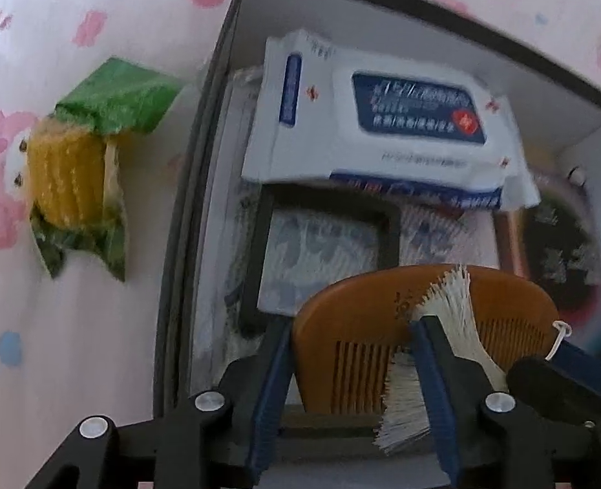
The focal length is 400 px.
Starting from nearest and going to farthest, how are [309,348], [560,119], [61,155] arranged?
[309,348]
[61,155]
[560,119]

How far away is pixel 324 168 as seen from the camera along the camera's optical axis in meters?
0.17

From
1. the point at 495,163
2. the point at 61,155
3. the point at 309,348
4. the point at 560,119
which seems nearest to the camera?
the point at 309,348

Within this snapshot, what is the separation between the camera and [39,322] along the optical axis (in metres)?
0.17

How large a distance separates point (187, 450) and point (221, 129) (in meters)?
0.16

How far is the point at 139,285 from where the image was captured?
192mm

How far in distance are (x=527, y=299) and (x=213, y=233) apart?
0.451ft

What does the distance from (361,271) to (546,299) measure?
0.09 m

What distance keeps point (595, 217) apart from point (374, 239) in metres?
0.20

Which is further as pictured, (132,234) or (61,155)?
(132,234)

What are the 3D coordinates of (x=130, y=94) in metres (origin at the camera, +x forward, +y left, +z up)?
(0.164, 0.081, 0.068)

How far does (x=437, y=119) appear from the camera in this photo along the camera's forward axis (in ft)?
0.63

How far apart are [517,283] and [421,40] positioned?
149 mm

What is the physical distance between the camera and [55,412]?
0.16 m

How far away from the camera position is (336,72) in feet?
0.64

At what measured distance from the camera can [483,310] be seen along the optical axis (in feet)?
0.42

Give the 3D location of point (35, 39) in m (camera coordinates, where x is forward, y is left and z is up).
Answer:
(0.199, 0.185, 0.132)

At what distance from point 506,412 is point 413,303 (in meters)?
0.05

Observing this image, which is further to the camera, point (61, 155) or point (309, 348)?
point (61, 155)

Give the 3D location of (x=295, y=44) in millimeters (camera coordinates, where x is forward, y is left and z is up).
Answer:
(190, 5, 104)

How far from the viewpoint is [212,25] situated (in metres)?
0.24

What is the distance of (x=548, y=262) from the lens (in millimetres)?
223

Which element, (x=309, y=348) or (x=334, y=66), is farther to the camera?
(x=334, y=66)
